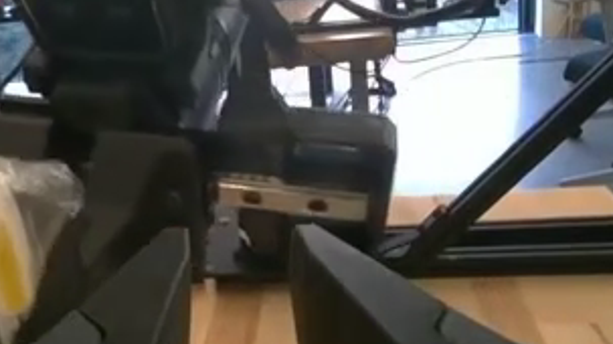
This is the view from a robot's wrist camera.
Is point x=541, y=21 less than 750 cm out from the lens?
Yes
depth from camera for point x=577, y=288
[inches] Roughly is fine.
Around 24 in.
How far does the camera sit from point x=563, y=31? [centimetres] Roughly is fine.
It's about 465 cm away.
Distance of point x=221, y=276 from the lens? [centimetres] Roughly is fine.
The camera is 64 cm from point x=221, y=276.
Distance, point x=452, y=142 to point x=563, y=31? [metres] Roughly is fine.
About 1.94 m apart.
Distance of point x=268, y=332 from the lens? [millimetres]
About 574 mm from the camera.
